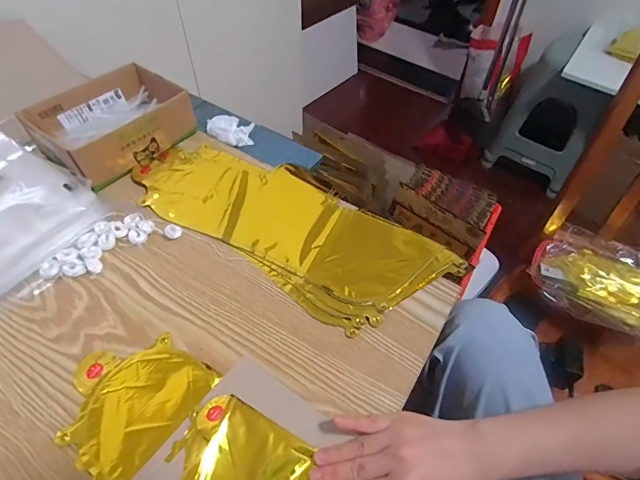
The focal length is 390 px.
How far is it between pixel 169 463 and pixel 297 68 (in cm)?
146.8

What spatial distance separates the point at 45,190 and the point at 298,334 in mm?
384

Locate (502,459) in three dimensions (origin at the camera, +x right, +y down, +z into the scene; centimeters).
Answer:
(15.5, 18.6, 32.5)

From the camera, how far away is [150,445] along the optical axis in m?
0.357

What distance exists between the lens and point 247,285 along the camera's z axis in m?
0.462

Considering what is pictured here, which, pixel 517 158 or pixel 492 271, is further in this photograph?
pixel 517 158

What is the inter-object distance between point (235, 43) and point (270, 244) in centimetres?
133.3

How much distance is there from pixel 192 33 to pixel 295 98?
1.477 ft

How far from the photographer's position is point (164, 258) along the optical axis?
0.484 meters

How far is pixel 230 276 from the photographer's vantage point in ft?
1.536

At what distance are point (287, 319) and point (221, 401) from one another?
106mm

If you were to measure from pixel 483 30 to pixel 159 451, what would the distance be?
1931 mm

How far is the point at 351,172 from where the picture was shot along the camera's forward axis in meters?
0.758

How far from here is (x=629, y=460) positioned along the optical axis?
1.059ft

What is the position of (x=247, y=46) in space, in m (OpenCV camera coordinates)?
(-0.278, -0.755, 1.544)

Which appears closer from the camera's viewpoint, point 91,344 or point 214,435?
point 214,435

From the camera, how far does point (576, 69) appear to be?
73.33 inches

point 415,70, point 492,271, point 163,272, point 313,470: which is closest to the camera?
point 313,470

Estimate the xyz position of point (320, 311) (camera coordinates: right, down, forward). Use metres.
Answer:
(0.001, 0.080, 0.442)

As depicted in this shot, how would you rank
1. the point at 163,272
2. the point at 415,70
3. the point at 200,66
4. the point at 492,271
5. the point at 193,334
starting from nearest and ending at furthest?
the point at 193,334
the point at 163,272
the point at 492,271
the point at 200,66
the point at 415,70

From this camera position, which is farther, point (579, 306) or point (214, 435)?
point (579, 306)

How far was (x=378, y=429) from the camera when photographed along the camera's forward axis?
1.141 ft

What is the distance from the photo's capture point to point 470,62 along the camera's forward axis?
5.880 feet
